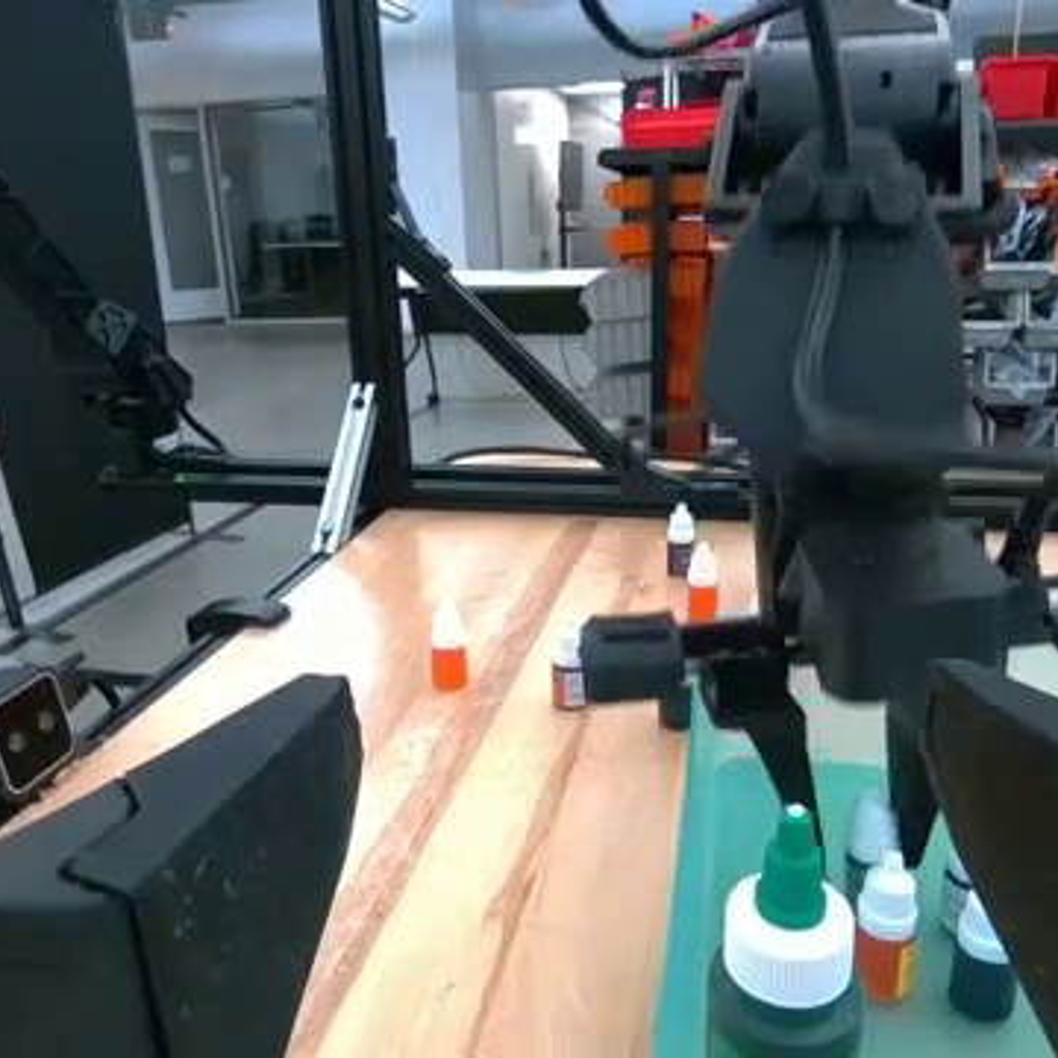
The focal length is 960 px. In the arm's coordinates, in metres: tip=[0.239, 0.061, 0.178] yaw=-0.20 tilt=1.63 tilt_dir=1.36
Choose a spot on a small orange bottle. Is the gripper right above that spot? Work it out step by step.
Small orange bottle: at (448, 627)
Spot straight below the gripper: below the picture
Offset right in the picture ≈ -0.068 m
Offset up in the picture ≈ 0.366 m
Picture right, in the arm's axes = (cos(yaw), sin(yaw)) = (cos(-0.20), sin(-0.20)) = (0.980, -0.199)
Picture up, in the arm's axes = (-sin(yaw), cos(yaw)) = (0.199, 0.980)
Move = offset right × picture right + offset up × picture up = -0.068 × (0.980, -0.199) + 0.366 × (0.199, 0.980) = (0.006, 0.372) m
New position = tip + move = (0.239, 0.061) + (0.006, 0.372) = (0.245, 0.433) m
Distance to move = √(0.006² + 0.372²) = 0.372 m
Lined up (within 0.02 m)? 0.372 ≥ 0.02, so no
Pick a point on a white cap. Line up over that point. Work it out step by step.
White cap: at (789, 965)
Spot straight below the gripper: below the picture
Offset right in the picture ≈ 0.037 m
Offset up in the picture ≈ 0.069 m
Picture right, in the arm's axes = (cos(yaw), sin(yaw)) = (cos(-0.20), sin(-0.20)) = (0.980, -0.199)
Picture up, in the arm's axes = (-sin(yaw), cos(yaw)) = (0.199, 0.980)
Move = offset right × picture right + offset up × picture up = 0.037 × (0.980, -0.199) + 0.069 × (0.199, 0.980) = (0.050, 0.060) m
New position = tip + move = (0.239, 0.061) + (0.050, 0.060) = (0.289, 0.121) m
Distance to move = √(0.050² + 0.060²) = 0.078 m
Lined up before moving (within 0.02 m)? 0.078 ≥ 0.02, so no
